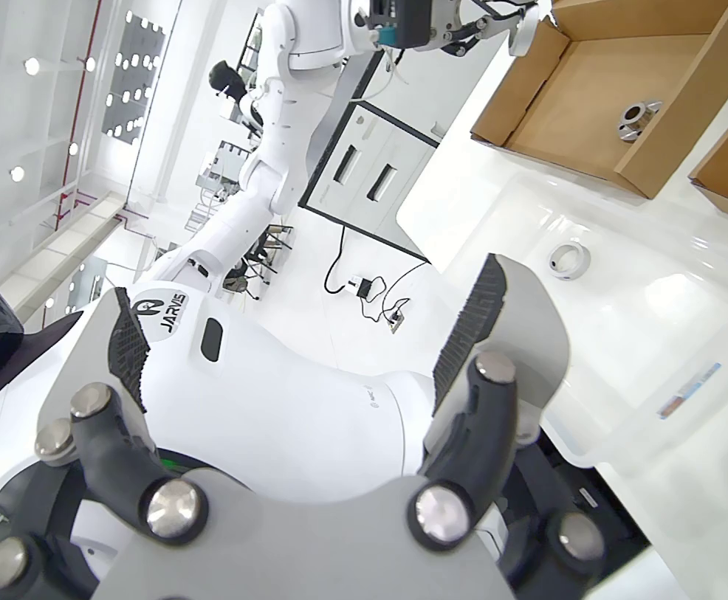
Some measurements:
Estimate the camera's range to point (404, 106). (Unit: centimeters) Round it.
Point (404, 106) sits about 100 centimeters away.
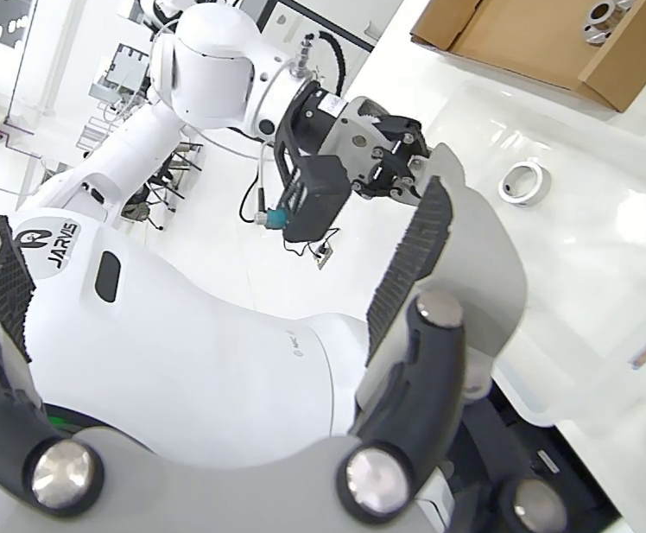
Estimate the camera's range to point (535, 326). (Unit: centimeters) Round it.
Point (535, 326) sits about 46 centimeters away.
